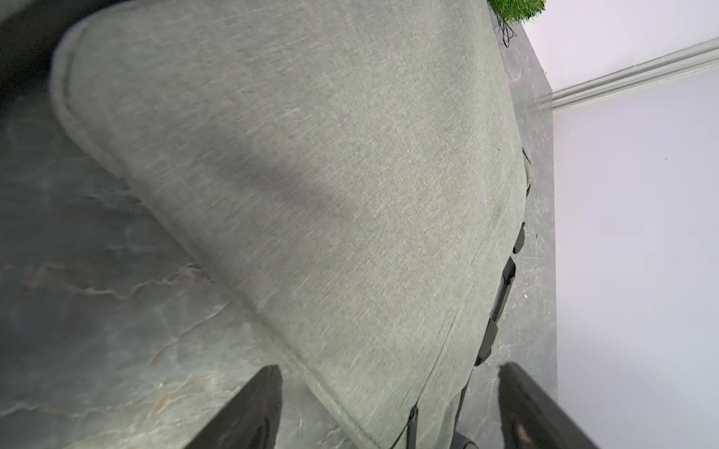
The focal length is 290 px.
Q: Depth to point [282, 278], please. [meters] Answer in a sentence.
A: The depth is 0.134 metres.
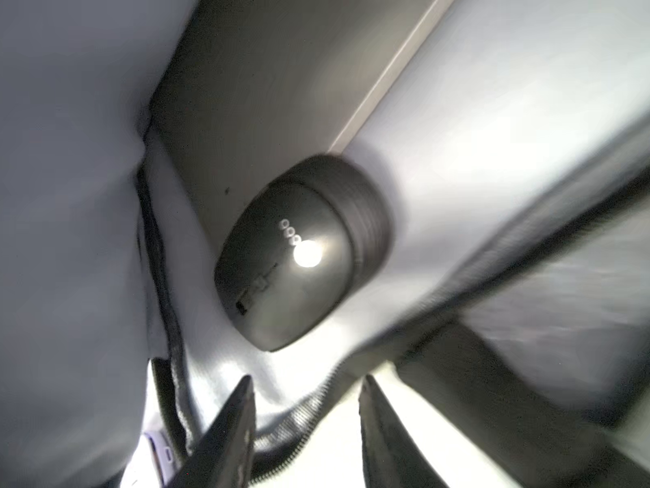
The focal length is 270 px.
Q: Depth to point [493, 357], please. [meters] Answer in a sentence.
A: The depth is 0.108 metres.
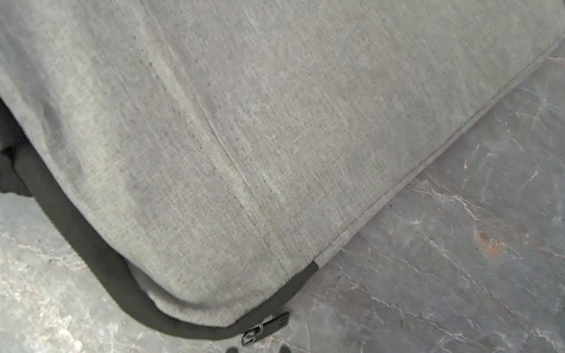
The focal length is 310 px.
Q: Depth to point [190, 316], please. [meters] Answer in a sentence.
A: The depth is 0.124 metres.
